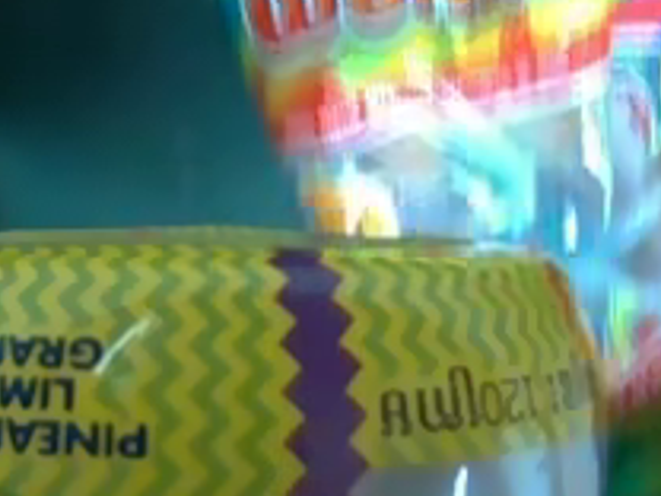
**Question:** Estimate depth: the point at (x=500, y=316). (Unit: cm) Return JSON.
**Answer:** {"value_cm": 6.3}

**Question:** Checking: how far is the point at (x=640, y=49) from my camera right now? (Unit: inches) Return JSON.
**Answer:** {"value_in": 7.2}

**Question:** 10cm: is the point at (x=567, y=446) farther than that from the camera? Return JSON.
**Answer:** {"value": false}

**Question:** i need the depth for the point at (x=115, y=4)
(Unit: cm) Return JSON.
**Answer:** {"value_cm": 19.4}

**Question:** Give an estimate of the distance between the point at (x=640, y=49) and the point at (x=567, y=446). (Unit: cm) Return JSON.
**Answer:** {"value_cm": 13.1}

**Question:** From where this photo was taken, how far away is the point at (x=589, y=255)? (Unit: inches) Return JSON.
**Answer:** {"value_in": 7.4}

